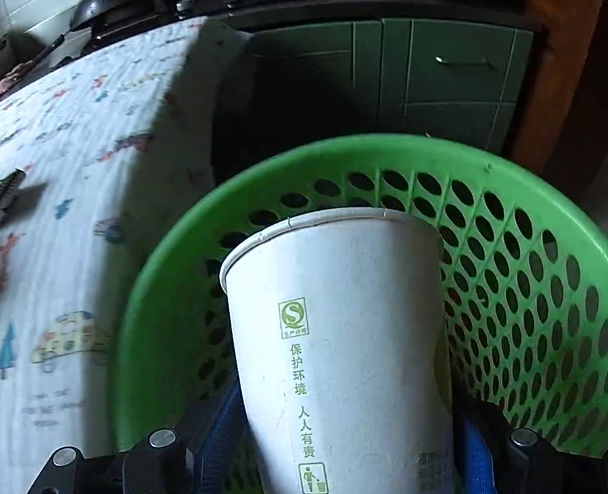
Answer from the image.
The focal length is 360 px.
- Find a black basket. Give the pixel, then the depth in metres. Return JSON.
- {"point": null, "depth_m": null}
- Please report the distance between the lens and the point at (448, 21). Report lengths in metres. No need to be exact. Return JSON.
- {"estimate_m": 0.59}
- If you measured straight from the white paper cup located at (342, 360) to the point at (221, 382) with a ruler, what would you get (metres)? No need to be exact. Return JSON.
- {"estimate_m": 0.17}
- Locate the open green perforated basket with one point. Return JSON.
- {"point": [573, 303]}
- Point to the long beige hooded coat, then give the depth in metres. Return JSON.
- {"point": null, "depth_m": null}
